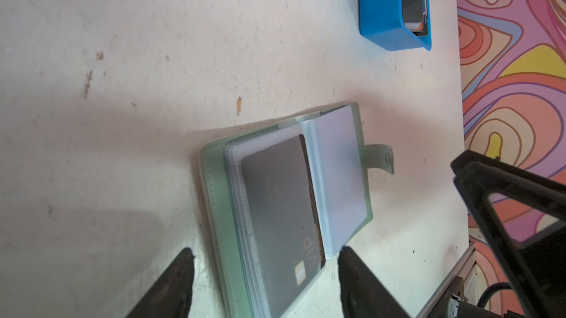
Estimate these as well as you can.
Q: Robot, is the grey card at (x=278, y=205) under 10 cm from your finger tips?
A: Yes.
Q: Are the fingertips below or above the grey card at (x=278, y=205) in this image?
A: Below.
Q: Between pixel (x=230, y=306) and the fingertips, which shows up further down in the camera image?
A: Pixel (x=230, y=306).
